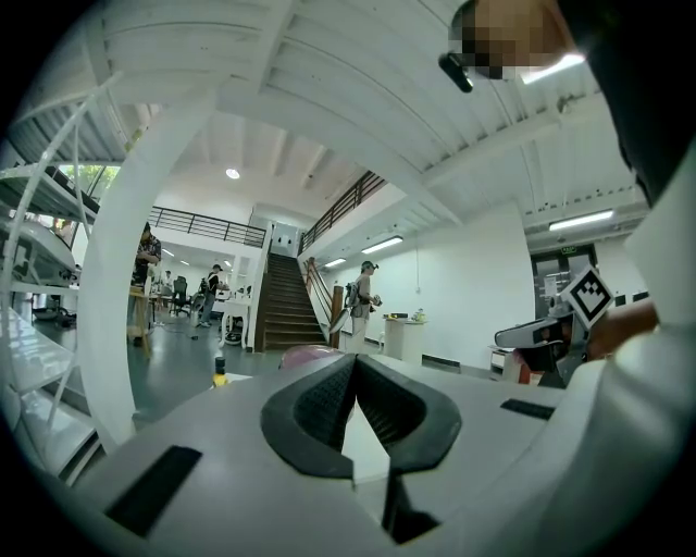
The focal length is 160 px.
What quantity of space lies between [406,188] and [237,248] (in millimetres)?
6122

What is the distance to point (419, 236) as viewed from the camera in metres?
3.267

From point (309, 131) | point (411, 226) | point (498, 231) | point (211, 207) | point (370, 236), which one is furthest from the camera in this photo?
point (211, 207)

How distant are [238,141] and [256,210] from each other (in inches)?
121.16

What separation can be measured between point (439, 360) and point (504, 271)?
1778 mm

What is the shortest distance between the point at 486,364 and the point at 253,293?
3725 millimetres

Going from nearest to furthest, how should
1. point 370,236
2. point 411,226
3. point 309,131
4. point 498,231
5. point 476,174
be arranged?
point 309,131, point 476,174, point 498,231, point 411,226, point 370,236

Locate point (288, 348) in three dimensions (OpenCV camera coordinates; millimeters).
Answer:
(-1118, 1280, 2647)

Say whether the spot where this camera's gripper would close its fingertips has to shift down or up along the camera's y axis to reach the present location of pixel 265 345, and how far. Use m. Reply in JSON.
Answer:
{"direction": "down", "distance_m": 1.126}

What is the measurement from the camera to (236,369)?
1573mm

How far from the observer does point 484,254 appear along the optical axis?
2.140 meters

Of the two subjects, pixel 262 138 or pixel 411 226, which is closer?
pixel 411 226

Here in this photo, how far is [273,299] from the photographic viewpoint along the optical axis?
3678mm

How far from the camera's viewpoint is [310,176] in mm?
6008

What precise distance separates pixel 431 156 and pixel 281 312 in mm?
3826

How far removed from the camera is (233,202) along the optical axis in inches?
221.53

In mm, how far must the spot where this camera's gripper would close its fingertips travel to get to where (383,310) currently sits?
3855

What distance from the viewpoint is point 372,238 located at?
12.946ft

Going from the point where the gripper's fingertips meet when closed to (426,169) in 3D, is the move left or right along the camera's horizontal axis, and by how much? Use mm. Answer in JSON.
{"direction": "right", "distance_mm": 929}

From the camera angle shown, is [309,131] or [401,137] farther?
[401,137]

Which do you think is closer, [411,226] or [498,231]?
[498,231]

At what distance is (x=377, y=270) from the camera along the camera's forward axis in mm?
4203

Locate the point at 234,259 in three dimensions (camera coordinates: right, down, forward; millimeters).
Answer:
(-4502, -640, 5470)

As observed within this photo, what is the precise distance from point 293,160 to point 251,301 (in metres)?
6.033

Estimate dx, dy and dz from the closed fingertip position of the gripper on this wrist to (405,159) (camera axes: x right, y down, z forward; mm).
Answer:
(618, -1440, 1544)

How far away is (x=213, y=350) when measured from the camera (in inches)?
75.31

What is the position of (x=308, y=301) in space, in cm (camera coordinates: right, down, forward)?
(-115.4, 67.8, 420.3)
